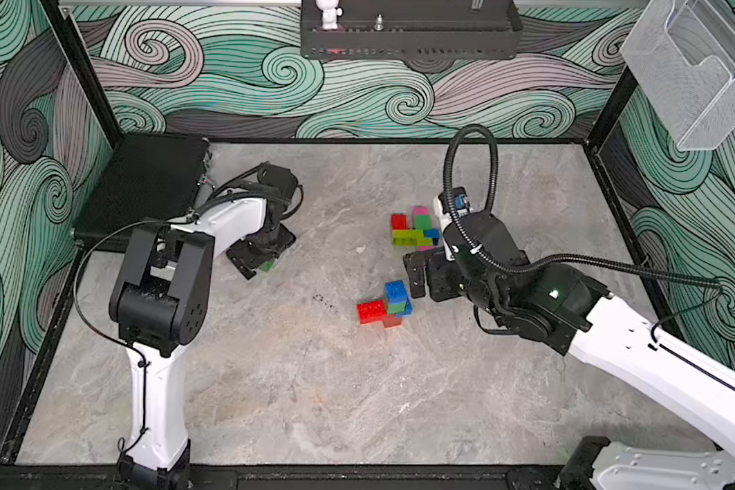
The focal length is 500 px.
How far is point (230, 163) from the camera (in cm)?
119.9
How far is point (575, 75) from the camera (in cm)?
114.1
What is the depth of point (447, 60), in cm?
111.5
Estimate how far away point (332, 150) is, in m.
1.23
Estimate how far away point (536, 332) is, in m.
0.51
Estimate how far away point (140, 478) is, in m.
0.64
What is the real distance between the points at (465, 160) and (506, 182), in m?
0.11
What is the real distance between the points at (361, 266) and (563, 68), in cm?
63.7
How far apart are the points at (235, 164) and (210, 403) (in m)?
0.54
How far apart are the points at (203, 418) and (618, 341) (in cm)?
64.4
